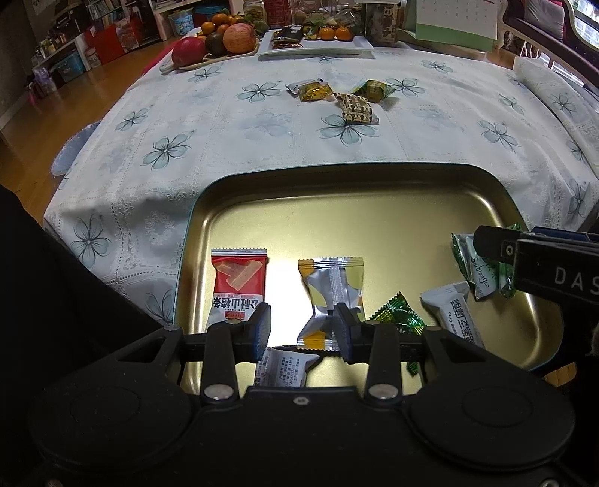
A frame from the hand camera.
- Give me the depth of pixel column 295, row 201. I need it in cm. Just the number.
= 27.0
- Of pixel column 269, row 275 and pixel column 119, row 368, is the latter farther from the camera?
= No
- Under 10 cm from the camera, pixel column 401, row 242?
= No
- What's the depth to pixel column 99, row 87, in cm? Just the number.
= 150.5
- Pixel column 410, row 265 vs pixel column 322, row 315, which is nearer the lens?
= pixel column 322, row 315
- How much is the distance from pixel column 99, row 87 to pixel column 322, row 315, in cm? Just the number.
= 246.0
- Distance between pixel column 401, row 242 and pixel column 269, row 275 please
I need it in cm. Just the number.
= 12.0
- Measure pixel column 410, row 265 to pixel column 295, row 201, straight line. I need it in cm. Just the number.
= 12.3
